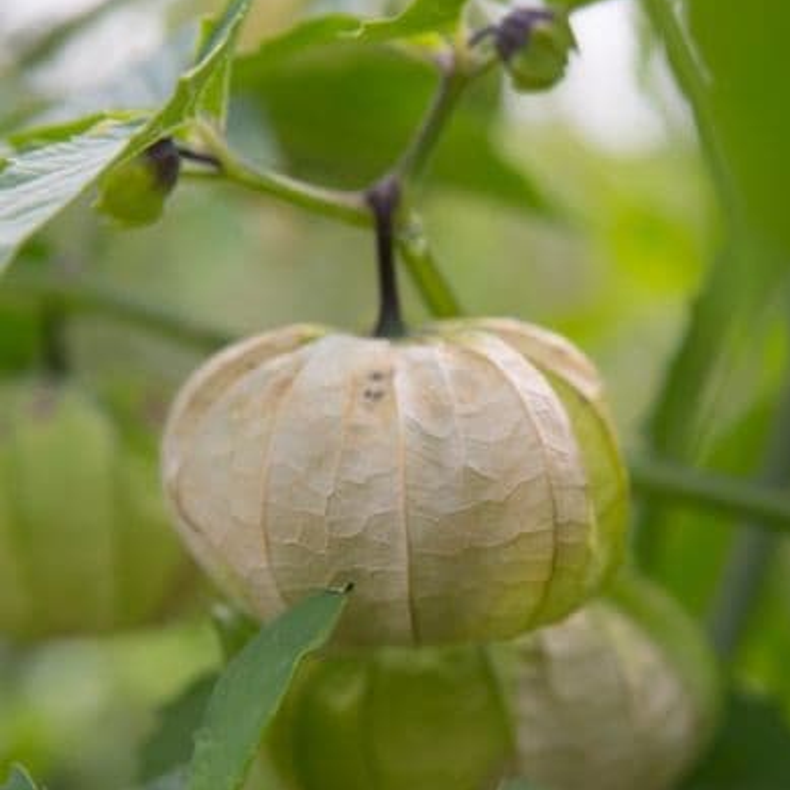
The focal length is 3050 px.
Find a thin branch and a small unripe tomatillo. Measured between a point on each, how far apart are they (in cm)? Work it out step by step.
Thin branch: at (285, 185), depth ≈ 30.0 cm
Small unripe tomatillo: at (504, 719), depth ≈ 32.7 cm
Difference in the image plane ≈ 5.9 cm
Depth difference = 32.7 - 30.0 = 2.7 cm
Distance = √(difference in the image plane² + depth difference²) = √(5.9² + 2.7²) = 6.5 cm
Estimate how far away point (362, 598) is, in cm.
30.0
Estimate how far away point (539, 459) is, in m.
0.300
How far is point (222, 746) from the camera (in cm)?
27.4
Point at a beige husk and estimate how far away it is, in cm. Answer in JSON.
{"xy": [397, 480], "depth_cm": 29.5}
